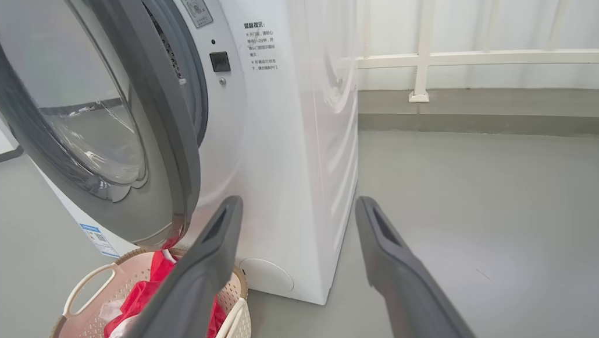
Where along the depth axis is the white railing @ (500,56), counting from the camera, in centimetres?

Close to 110.1 centimetres.

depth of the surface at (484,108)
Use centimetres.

That's 110.9 centimetres.

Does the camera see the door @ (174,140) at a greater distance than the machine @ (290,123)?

no

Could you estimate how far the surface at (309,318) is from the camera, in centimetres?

Depth: 56.3 centimetres.

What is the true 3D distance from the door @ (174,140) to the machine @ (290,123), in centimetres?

I get 14.1 centimetres.

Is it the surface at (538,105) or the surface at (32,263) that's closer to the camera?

The surface at (32,263), I think.

